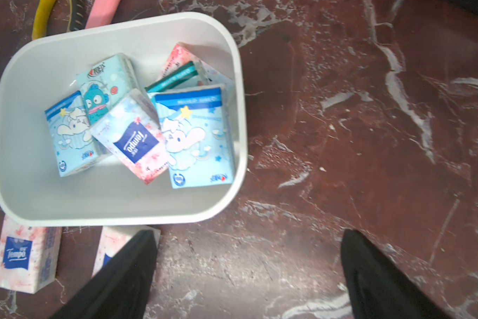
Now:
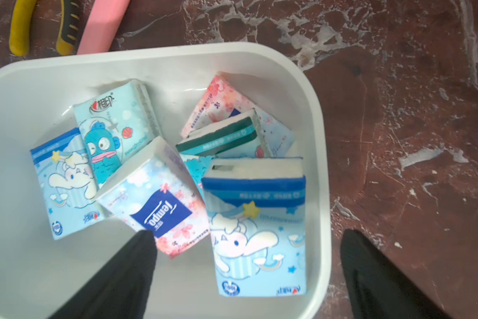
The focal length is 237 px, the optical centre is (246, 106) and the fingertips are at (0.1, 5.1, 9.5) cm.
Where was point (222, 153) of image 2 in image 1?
[174, 88]
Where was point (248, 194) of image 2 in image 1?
[183, 100]
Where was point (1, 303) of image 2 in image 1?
[23, 211]
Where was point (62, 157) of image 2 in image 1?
[67, 112]
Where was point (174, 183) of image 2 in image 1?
[144, 117]
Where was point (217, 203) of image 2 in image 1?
[164, 110]
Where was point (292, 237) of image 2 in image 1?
[215, 131]
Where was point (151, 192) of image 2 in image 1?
[127, 123]
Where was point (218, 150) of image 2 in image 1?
[172, 86]
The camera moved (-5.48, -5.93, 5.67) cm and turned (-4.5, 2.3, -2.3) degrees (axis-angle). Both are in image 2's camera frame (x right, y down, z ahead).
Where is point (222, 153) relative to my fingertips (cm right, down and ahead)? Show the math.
Match in image 1: (174, 88)
Lens distortion: small
Without the rotation = (174, 88) rotated by (4.5, -2.3, 2.3) degrees = (164, 66)
Parallax in y = 66 − 153 = -87 px
Pixels from centre = 66 − 106 = -40 px
Depth = (focal length × move down − pixels from centre × move ahead) ÷ parallax = (237 × (-5.93) − (-40) × 5.67) ÷ (-87) = (-1405.41 − (-226.8)) ÷ (-87) = -1178.61 ÷ (-87) = 13.5 cm
Right of the camera ≈ -1.4 cm
Down from the camera ≈ 2.5 cm
From the fingertips = (right, down, depth) − fingertips = (-1.4, 2.5, 13.5) − (0.1, 5.1, 9.5) = (-1.5, -2.6, 4.0) cm
Between the fingers? no
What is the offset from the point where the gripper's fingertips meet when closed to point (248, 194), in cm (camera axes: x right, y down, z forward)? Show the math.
Match in image 1: (183, 100)
Lens distortion: small
Without the rotation = (183, 100) rotated by (4.5, -2.3, 2.3) degrees = (173, 78)
Parallax in y = 78 − 194 = -116 px
Pixels from centre = 78 − 106 = -28 px
Depth = (focal length × move down − pixels from centre × move ahead) ÷ parallax = (237 × (-5.93) − (-28) × 5.67) ÷ (-116) = (-1405.41 − (-158.76)) ÷ (-116) = -1246.65 ÷ (-116) = 10.7 cm
Right of the camera ≈ 0.1 cm
Down from the camera ≈ 3.7 cm
From the fingertips = (right, down, depth) − fingertips = (0.1, 3.7, 10.7) − (0.1, 5.1, 9.5) = (0.0, -1.4, 1.2) cm
Between the fingers? no
